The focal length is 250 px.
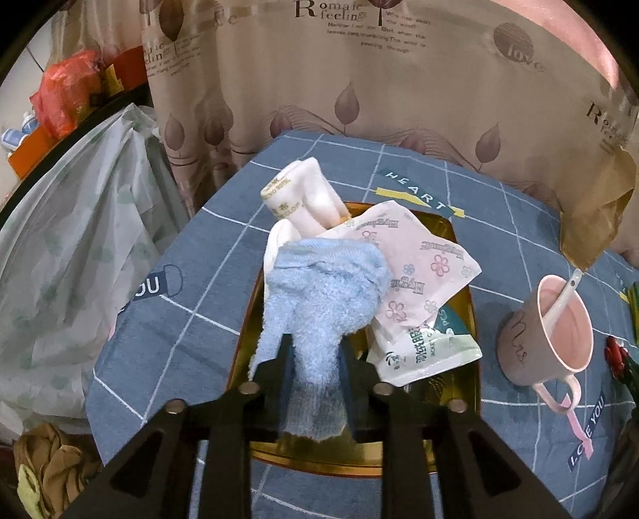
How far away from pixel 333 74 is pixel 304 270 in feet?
1.377

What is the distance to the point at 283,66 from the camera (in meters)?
0.344

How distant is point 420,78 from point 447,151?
15.6 cm

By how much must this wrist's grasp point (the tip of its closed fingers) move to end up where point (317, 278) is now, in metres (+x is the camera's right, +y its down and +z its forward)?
(0.001, -0.033, 0.001)

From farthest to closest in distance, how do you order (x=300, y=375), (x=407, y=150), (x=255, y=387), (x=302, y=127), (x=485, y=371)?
(x=302, y=127)
(x=407, y=150)
(x=485, y=371)
(x=300, y=375)
(x=255, y=387)

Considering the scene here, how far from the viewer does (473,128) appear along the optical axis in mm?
322

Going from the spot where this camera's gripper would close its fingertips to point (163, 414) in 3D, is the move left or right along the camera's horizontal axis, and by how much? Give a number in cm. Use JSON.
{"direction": "left", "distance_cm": 4.8}

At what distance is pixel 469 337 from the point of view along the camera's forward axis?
0.150 m

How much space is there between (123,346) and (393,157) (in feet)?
1.609

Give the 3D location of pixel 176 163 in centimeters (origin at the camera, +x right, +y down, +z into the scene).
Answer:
(-33.4, -26.7, 47.9)

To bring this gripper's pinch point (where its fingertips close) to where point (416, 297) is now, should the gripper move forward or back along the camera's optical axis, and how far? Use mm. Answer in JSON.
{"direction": "forward", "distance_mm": 21}

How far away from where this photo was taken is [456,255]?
0.157 metres

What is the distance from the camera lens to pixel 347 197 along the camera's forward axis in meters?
0.329

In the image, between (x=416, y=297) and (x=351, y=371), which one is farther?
(x=416, y=297)

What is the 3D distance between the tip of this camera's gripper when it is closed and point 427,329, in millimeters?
76

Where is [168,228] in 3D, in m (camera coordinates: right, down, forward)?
(-0.456, -0.146, 0.657)

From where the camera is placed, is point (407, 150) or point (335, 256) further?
point (407, 150)

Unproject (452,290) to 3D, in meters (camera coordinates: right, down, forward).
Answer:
(0.095, 0.011, 0.151)

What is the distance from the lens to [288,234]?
0.599 feet

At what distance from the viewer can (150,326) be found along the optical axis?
0.709 feet

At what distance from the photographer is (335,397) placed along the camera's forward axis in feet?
0.354

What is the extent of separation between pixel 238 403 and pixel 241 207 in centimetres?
28.7

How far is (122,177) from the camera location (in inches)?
17.33

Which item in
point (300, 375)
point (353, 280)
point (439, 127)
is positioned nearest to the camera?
point (300, 375)

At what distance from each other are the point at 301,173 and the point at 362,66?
0.306 m

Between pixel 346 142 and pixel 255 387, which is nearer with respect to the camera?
pixel 255 387

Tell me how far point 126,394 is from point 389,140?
0.572 meters
